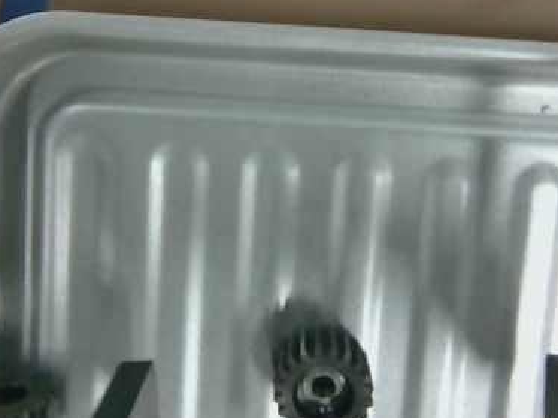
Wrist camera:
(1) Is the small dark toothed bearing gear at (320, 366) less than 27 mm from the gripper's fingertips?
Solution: Yep.
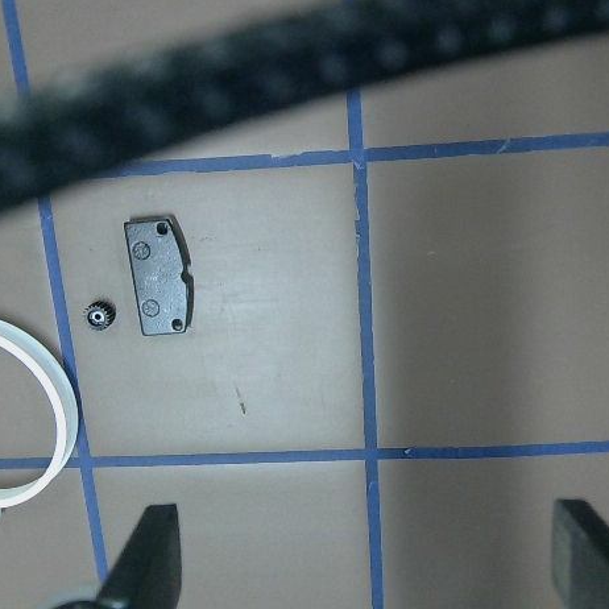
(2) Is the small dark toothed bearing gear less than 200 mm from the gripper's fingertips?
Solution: Nope.
